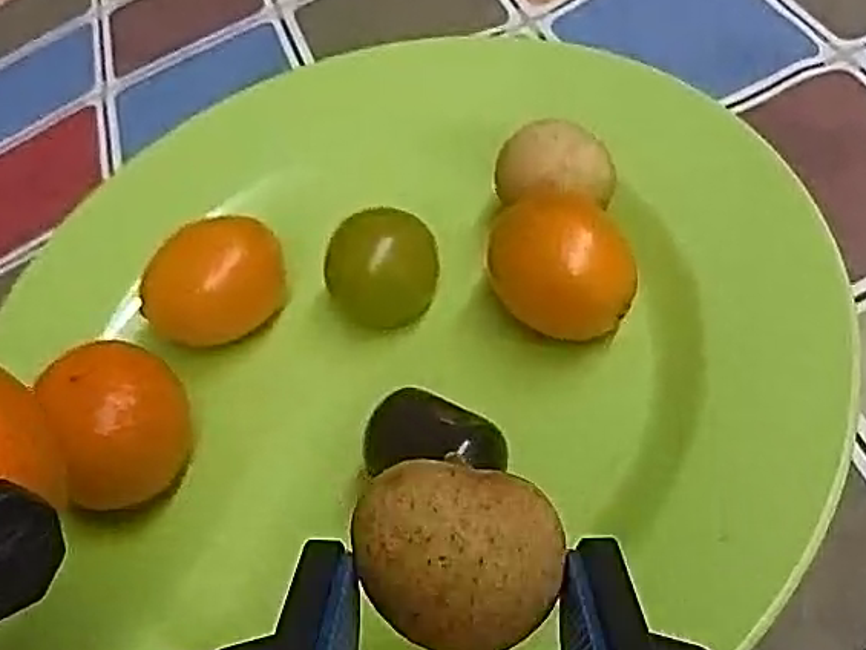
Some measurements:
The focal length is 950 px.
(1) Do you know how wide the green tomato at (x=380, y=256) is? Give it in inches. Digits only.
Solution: 1.1
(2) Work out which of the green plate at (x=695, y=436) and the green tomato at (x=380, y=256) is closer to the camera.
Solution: green plate
